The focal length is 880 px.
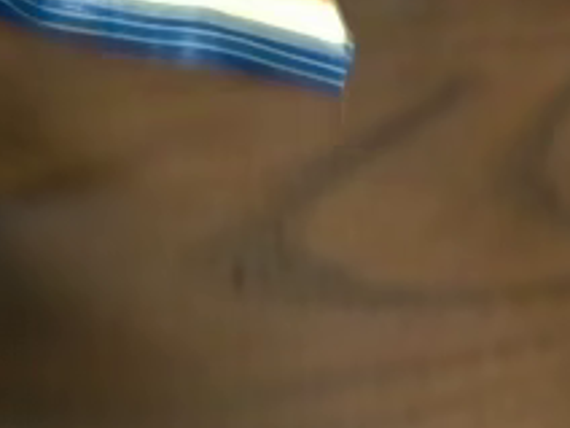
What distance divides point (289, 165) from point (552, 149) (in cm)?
9.6

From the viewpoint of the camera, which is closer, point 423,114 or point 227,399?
point 227,399

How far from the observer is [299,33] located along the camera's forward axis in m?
0.224

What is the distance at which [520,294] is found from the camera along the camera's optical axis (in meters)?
0.277

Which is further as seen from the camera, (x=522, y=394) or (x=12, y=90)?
(x=522, y=394)

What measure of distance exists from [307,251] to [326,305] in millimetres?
16

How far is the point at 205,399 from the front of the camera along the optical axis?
233 mm

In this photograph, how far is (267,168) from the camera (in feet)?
0.856

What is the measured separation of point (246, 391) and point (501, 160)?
0.383 feet

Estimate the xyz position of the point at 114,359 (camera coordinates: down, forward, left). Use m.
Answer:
(0.037, 0.228, 0.045)

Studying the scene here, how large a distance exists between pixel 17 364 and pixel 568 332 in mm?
164

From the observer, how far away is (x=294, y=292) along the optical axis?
0.827 ft

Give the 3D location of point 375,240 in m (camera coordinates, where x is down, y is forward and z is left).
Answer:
(0.007, 0.266, -0.026)

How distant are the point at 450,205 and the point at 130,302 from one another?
0.348 feet

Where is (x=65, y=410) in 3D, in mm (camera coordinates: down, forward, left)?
(48, 220, 55)

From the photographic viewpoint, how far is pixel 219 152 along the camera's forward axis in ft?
0.843

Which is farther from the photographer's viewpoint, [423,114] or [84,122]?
[423,114]

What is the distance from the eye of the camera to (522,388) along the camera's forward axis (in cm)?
26.7

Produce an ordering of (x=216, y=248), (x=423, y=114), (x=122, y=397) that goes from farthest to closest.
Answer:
(x=423, y=114)
(x=216, y=248)
(x=122, y=397)

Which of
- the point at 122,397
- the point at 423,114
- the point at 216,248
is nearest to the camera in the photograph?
the point at 122,397

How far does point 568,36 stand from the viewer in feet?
1.053

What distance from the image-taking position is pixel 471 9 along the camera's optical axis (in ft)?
1.015
